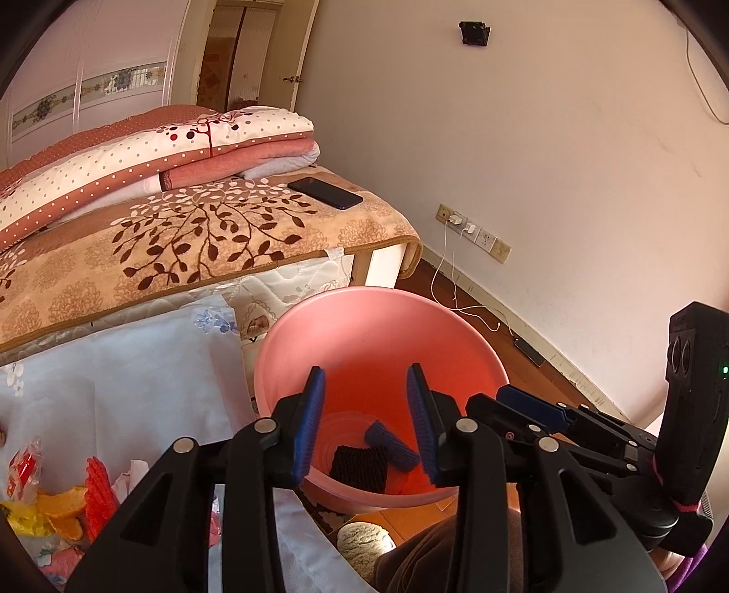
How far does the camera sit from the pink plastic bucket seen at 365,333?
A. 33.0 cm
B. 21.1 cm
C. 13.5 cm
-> A
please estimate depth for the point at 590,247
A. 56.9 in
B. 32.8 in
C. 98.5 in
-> B
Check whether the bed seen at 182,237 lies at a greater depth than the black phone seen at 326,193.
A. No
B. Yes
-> A
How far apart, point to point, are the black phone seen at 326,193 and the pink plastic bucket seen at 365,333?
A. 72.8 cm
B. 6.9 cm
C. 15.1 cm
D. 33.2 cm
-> D
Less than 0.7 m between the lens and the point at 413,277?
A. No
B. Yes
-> A
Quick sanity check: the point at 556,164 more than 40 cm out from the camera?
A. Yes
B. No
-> A
